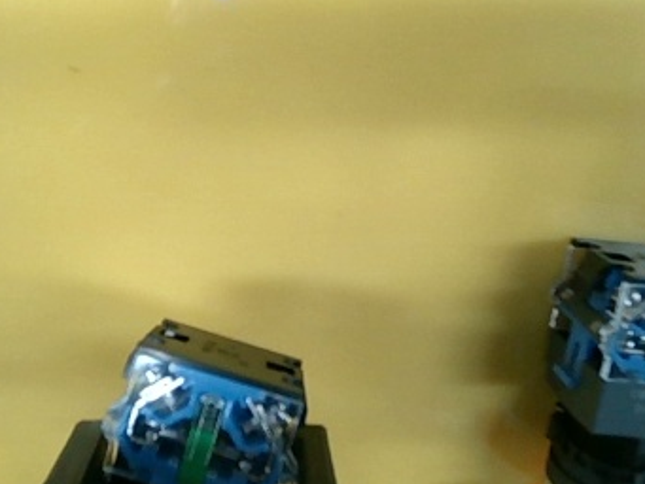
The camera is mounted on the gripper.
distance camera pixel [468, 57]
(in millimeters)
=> Its depth is about 174 mm.
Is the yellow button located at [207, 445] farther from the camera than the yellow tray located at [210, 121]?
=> nope
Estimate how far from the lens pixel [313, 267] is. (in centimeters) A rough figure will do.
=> Maybe 19 cm.
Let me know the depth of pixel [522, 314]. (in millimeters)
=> Close to 201 mm.
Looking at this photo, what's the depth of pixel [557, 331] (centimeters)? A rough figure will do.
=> 20 cm or so.
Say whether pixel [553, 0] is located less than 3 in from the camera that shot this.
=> nope
